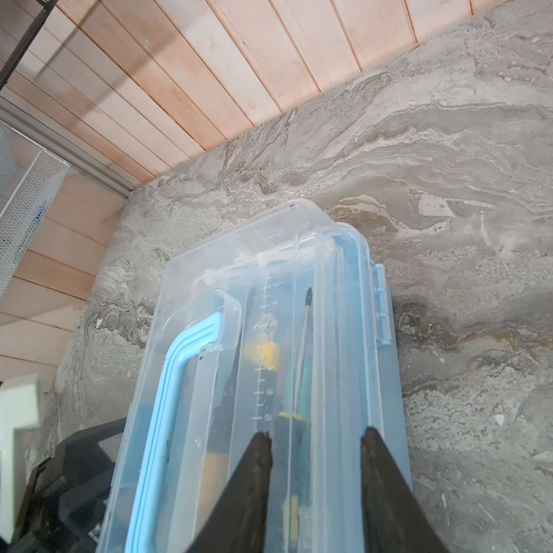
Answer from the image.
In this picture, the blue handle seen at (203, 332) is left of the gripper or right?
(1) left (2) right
(1)

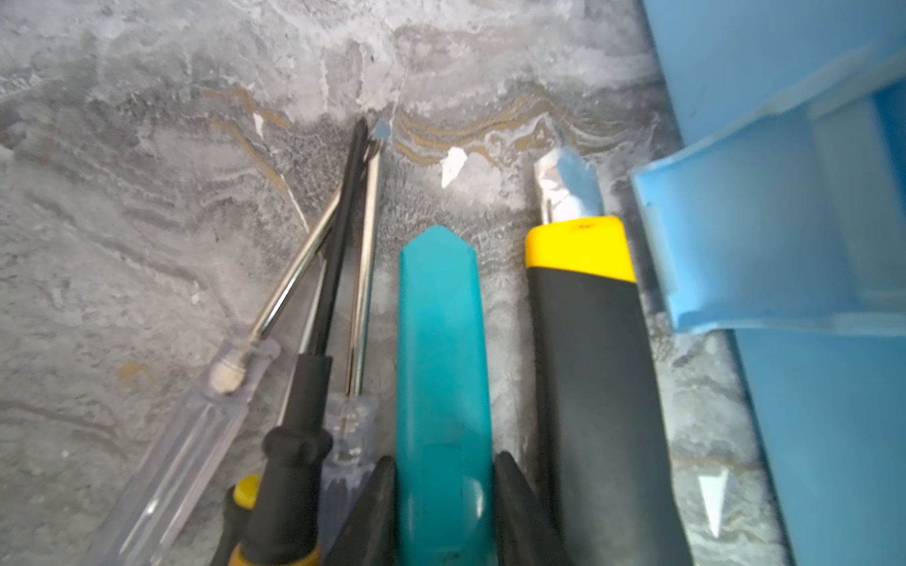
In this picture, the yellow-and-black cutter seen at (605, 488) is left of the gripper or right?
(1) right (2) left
(1)

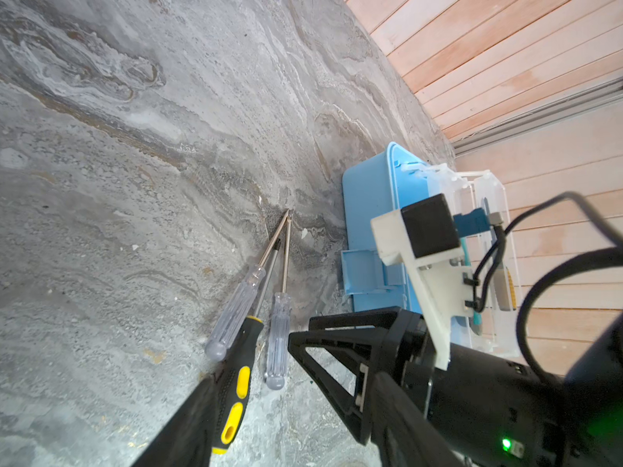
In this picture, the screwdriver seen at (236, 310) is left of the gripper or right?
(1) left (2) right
(1)

